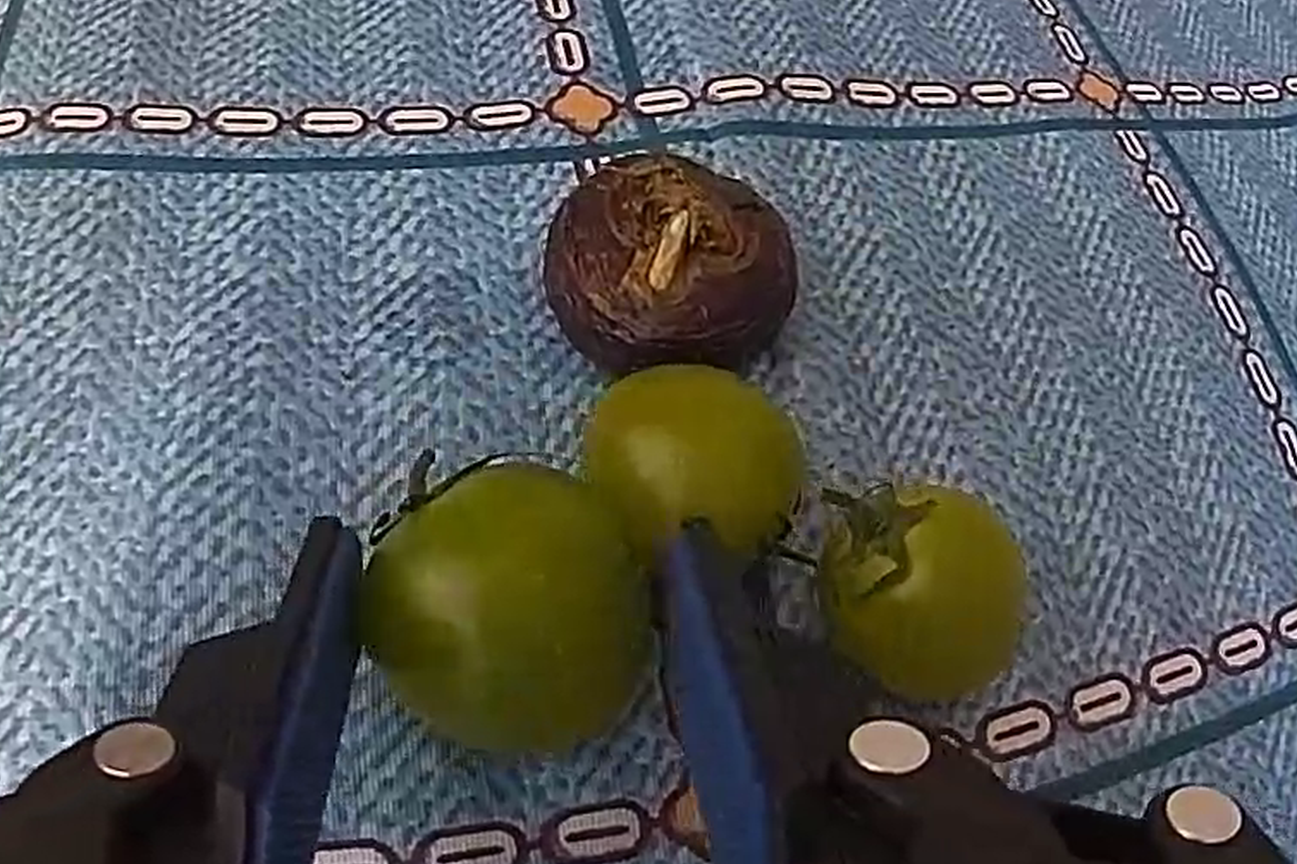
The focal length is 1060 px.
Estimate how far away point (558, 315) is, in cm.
15.8
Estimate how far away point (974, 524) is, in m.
0.122
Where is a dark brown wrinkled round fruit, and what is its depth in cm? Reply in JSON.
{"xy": [663, 257], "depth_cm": 14.9}
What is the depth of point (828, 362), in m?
0.166
